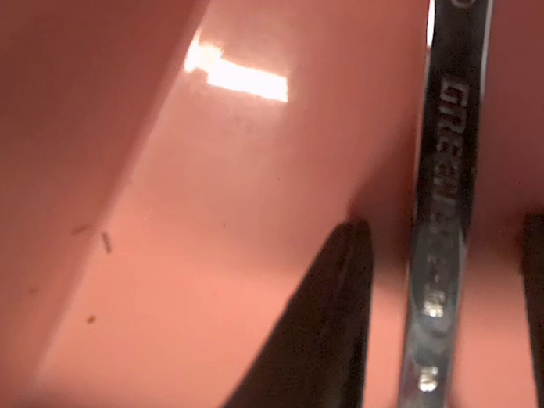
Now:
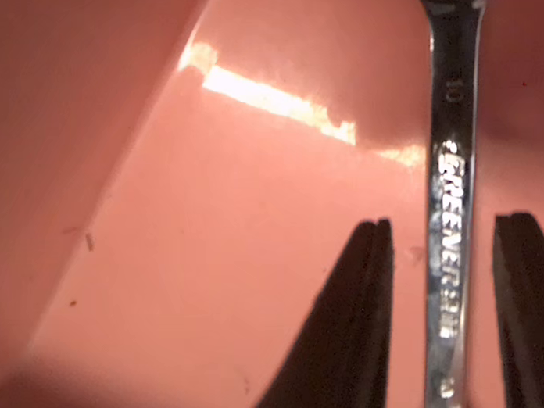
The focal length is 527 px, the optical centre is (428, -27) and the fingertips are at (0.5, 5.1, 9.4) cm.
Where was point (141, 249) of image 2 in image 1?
[160, 256]
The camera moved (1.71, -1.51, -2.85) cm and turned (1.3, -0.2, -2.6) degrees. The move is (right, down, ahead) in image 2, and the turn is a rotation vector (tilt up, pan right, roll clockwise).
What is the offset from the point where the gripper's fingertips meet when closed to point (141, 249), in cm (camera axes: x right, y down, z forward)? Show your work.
Match in image 1: (160, 256)
Lens distortion: small
With the camera's turn undone = (160, 256) rotated by (-1.3, 0.2, 2.6) degrees = (146, 258)
Parallax in y = 258 - 249 = 9 px, too small to triangulate
Estimated depth: about 12.0 cm
Right of the camera: about -6.5 cm
Down from the camera: about 5.9 cm
Offset = (right, down, depth) - fingertips = (-6.5, 5.9, 12.0) - (0.5, 5.1, 9.4) = (-7.0, 0.8, 2.6) cm
Is that point where the fingertips would close? no
